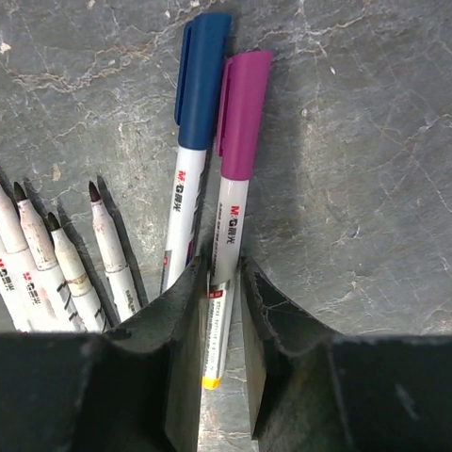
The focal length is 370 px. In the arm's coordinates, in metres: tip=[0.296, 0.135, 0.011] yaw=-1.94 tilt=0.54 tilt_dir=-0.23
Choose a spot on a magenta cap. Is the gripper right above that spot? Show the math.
Magenta cap: at (245, 70)
Spot straight below the gripper: (223, 268)
Error right in the picture: about 0.008 m
Error up in the picture: about 0.074 m
Picture right, in the arm's axes = (cos(yaw), sin(yaw)) = (cos(-1.94), sin(-1.94)) = (-0.361, -0.933)
Picture up, in the arm's axes = (-sin(yaw), cos(yaw)) = (0.933, -0.361)
Move = error right * picture right + error up * picture up = 0.008 * (-0.361, -0.933) + 0.074 * (0.933, -0.361) = (0.066, -0.034) m
New position = tip + move = (0.296, 0.135) + (0.066, -0.034) = (0.362, 0.101) m
Length of the move = sqrt(0.066^2 + (-0.034)^2) = 0.074 m
Lined up (within 0.02 m)? 0.074 >= 0.02, so no
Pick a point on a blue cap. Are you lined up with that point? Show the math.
Blue cap: at (205, 32)
Spot straight below the gripper: (223, 268)
Error right in the picture: about -0.004 m
Error up in the picture: about 0.084 m
Picture right, in the arm's axes = (cos(yaw), sin(yaw)) = (cos(-1.94), sin(-1.94)) = (-0.361, -0.933)
Picture up, in the arm's axes = (-sin(yaw), cos(yaw)) = (0.933, -0.361)
Move = error right * picture right + error up * picture up = -0.004 * (-0.361, -0.933) + 0.084 * (0.933, -0.361) = (0.080, -0.027) m
New position = tip + move = (0.296, 0.135) + (0.080, -0.027) = (0.376, 0.108) m
Length of the move = sqrt(0.080^2 + (-0.027)^2) = 0.084 m
Lined up (within 0.02 m)? 0.084 >= 0.02, so no
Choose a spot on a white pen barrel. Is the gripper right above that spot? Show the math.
White pen barrel: at (191, 160)
Spot straight below the gripper: (223, 268)
Error right in the picture: about -0.010 m
Error up in the picture: about 0.045 m
Picture right, in the arm's axes = (cos(yaw), sin(yaw)) = (cos(-1.94), sin(-1.94)) = (-0.361, -0.933)
Picture up, in the arm's axes = (-sin(yaw), cos(yaw)) = (0.933, -0.361)
Move = error right * picture right + error up * picture up = -0.010 * (-0.361, -0.933) + 0.045 * (0.933, -0.361) = (0.046, -0.007) m
New position = tip + move = (0.296, 0.135) + (0.046, -0.007) = (0.342, 0.128) m
Length of the move = sqrt(0.046^2 + (-0.007)^2) = 0.047 m
Lined up (within 0.02 m)? 0.047 >= 0.02, so no
